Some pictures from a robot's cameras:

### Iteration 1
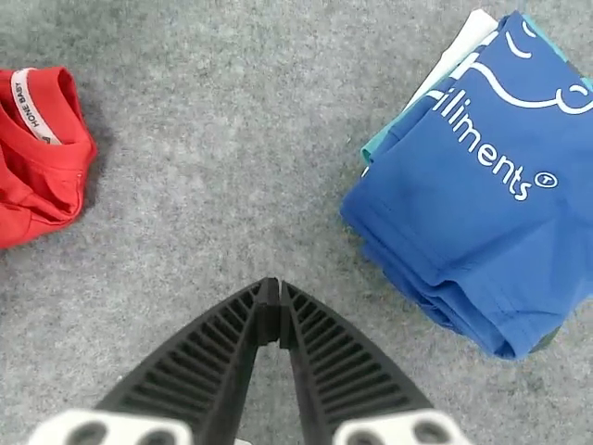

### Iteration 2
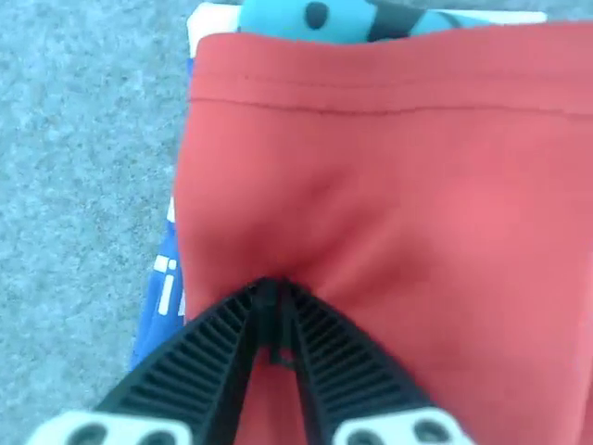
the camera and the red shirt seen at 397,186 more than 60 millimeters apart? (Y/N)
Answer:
Y.
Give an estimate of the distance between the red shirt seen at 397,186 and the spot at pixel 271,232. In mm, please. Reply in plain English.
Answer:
From the red shirt seen at 397,186 to the spot at pixel 271,232 it is 45 millimeters.
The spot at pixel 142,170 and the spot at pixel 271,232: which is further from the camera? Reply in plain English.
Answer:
Of the pair the spot at pixel 142,170 and the spot at pixel 271,232, the one farther out is the spot at pixel 142,170.
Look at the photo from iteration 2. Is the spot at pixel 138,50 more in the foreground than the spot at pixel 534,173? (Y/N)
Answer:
N.
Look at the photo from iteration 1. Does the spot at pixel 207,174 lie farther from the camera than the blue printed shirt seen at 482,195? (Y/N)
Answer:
Y.
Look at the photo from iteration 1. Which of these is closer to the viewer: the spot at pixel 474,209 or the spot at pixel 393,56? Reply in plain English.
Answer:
Out of the spot at pixel 474,209 and the spot at pixel 393,56, closest to the camera is the spot at pixel 474,209.
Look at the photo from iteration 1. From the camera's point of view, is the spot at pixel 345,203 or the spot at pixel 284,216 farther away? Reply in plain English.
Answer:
Of the pair the spot at pixel 284,216 and the spot at pixel 345,203, the one farther out is the spot at pixel 284,216.
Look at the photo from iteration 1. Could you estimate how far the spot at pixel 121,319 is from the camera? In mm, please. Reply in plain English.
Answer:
Looking through the camera, the spot at pixel 121,319 is about 260 millimeters away.
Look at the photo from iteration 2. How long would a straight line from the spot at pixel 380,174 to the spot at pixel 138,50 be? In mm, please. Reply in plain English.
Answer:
distance from the spot at pixel 380,174 to the spot at pixel 138,50 is roughly 123 millimeters
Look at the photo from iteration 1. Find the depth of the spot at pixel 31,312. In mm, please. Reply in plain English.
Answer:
The range from the camera to the spot at pixel 31,312 is 255 millimeters.
